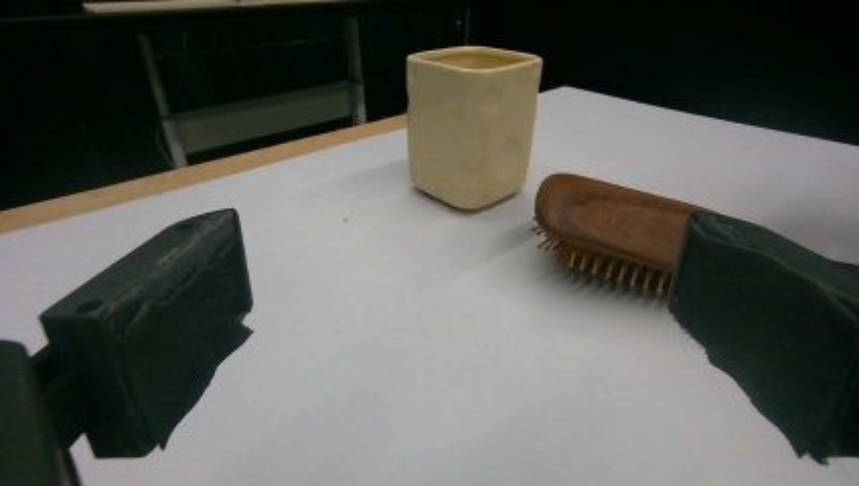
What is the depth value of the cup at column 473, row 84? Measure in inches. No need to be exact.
11 in
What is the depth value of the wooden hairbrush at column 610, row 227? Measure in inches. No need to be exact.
10 in
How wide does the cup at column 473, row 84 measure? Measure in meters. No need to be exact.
0.10 m
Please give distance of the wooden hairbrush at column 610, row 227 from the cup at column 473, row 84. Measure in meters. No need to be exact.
0.13 m
